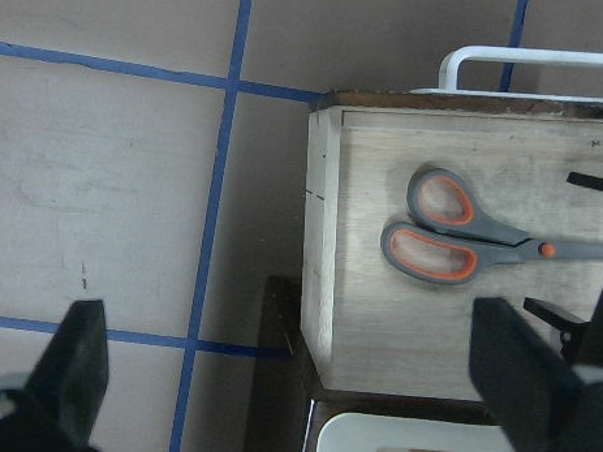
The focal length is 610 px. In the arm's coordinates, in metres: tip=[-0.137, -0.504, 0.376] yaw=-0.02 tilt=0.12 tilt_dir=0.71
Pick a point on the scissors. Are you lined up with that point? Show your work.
Scissors: pixel (468, 236)
Going straight down, the gripper lands at: (229, 146)
Error right in the picture ≈ 0.160 m
Error up in the picture ≈ -0.053 m
Picture right, in the arm's axes = (cos(yaw), sin(yaw)) = (cos(-0.02), sin(-0.02)) = (1.000, -0.020)
Picture up, in the arm's axes = (-sin(yaw), cos(yaw)) = (0.020, 1.000)
Move = error right × picture right + error up × picture up = 0.160 × (1.000, -0.020) + (-0.053) × (0.020, 1.000) = (0.159, -0.056) m
Target = tip + move = (-0.137, -0.504) + (0.159, -0.056) = (0.022, -0.560) m
Length of the move = √(0.159² + (-0.056)²) = 0.169 m
Lined up (within 0.02 m)? 0.169 ≥ 0.02, so no
